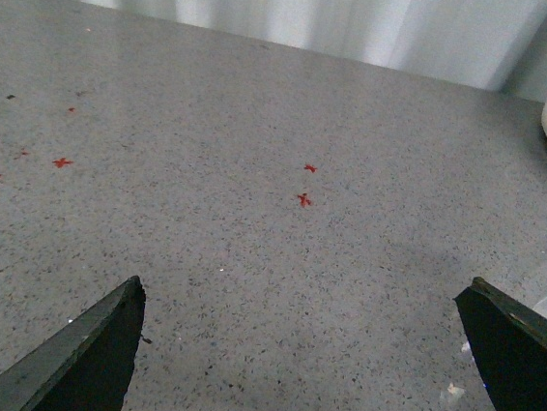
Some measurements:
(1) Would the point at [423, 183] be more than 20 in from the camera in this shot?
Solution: No.
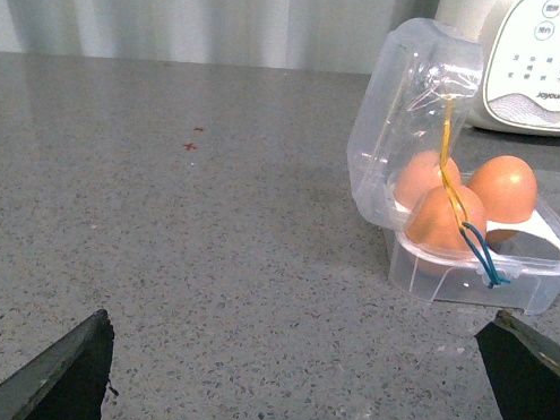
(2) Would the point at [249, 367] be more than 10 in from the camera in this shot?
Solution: No.
